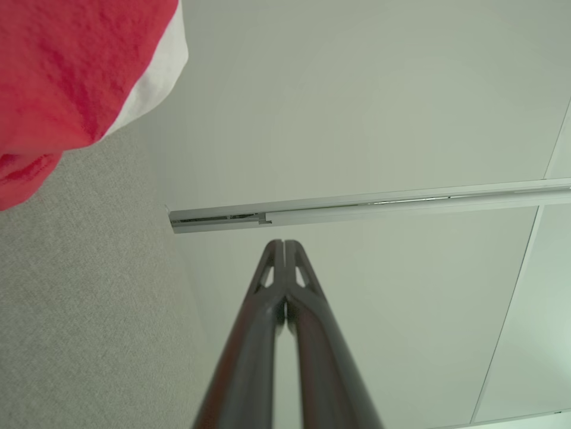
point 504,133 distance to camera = 27.9 in
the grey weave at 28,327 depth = 6.4 in
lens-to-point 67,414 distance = 7.1 in
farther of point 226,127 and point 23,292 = Point 226,127
